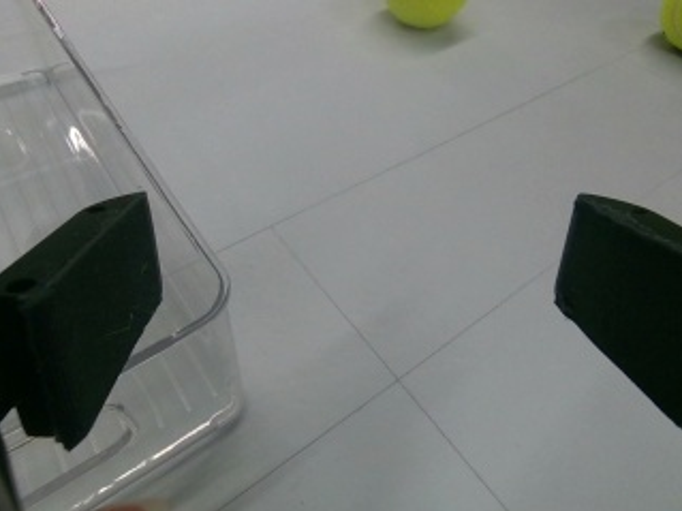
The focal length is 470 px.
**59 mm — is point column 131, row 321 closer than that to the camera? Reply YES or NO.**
NO

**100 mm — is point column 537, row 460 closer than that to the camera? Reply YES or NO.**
NO

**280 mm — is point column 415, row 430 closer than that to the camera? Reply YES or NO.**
YES

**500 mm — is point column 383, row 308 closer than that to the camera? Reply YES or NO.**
YES

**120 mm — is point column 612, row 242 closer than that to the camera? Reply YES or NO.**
YES

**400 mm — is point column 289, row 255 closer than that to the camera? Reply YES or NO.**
YES

